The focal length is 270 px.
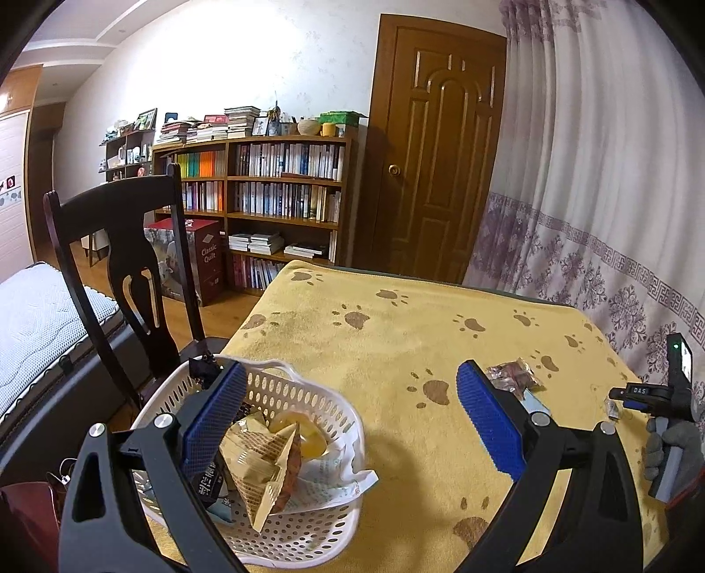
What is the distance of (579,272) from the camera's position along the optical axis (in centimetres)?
75.3

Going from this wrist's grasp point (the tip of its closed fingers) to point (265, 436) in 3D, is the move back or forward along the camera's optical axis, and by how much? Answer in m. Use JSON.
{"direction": "forward", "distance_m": 0.027}

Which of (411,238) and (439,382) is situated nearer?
(439,382)

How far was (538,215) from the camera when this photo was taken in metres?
1.002

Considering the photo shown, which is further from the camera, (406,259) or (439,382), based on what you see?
(406,259)

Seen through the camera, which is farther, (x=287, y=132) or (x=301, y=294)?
(x=287, y=132)

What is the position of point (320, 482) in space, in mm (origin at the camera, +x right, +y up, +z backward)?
(-22, -143, -162)

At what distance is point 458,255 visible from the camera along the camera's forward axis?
1.724 m

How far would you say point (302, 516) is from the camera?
0.142m

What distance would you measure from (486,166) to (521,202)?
1.468ft

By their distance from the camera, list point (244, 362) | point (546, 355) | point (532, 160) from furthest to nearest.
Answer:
point (532, 160) → point (546, 355) → point (244, 362)

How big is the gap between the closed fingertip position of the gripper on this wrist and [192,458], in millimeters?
87

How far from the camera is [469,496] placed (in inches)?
7.50

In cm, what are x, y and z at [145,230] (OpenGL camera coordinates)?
(-146.7, 41.6, -150.6)

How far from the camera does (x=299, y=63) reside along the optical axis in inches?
53.22

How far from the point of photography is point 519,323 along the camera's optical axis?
483mm

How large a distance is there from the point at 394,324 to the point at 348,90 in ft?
5.382

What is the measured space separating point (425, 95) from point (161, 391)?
1.836 meters

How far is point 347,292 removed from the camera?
0.498 m

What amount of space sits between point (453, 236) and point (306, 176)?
1.015m

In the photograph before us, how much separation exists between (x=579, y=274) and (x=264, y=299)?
1.063m

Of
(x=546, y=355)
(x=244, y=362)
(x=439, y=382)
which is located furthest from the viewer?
(x=546, y=355)

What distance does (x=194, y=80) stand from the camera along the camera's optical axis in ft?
4.832

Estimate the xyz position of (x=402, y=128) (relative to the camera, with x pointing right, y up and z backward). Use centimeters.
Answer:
(32.4, 99.5, -145.3)

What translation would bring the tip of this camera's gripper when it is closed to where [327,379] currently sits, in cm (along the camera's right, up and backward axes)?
(-2.7, -7.6, -18.5)

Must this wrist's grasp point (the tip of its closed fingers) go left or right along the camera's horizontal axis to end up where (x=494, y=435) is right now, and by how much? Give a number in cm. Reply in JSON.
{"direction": "right", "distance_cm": 4.9}

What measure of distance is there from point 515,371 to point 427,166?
150.8cm
